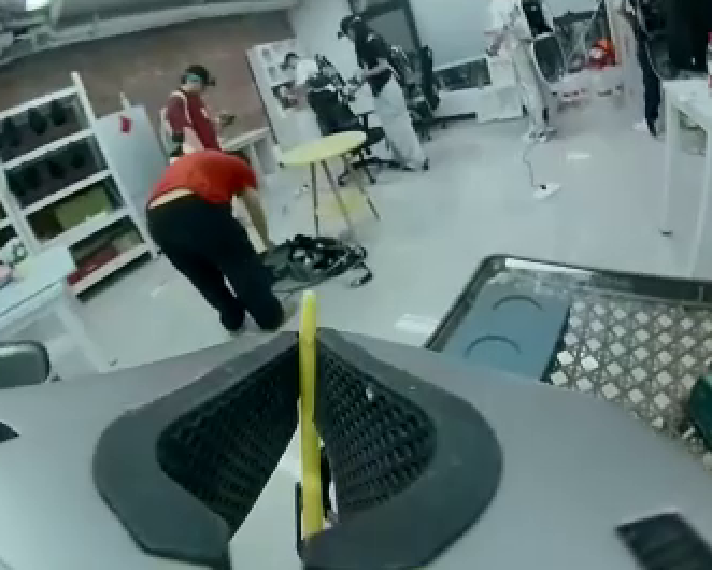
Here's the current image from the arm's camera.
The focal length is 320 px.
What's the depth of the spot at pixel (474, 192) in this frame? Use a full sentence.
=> In camera coordinates, the spot at pixel (474, 192) has a depth of 2382 millimetres.
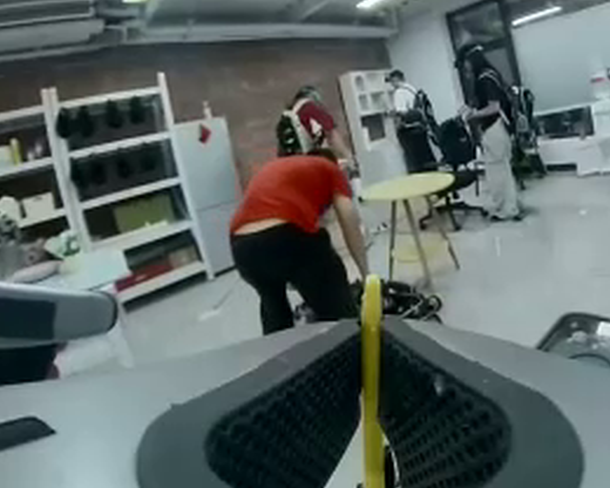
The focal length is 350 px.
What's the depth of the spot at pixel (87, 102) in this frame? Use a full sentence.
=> In camera coordinates, the spot at pixel (87, 102) has a depth of 2670 millimetres.
